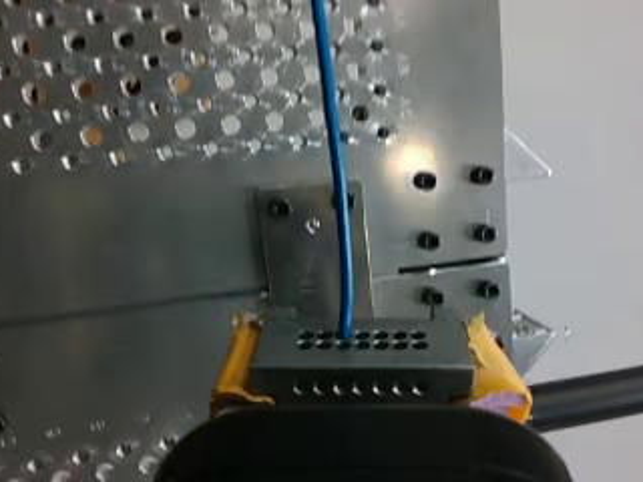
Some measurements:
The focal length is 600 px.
In terms of depth, which comes first from the camera: the spot at pixel (633, 133) or the spot at pixel (177, 211)?
the spot at pixel (177, 211)

hey which is further back, the spot at pixel (326, 250) or the spot at pixel (641, 446)
the spot at pixel (641, 446)

Can you estimate how far the spot at pixel (77, 248) is from the spot at pixel (161, 157)?
0.055 m

Estimate the real-world distance between the spot at pixel (177, 211) and the spot at pixel (641, 446).
0.323 m

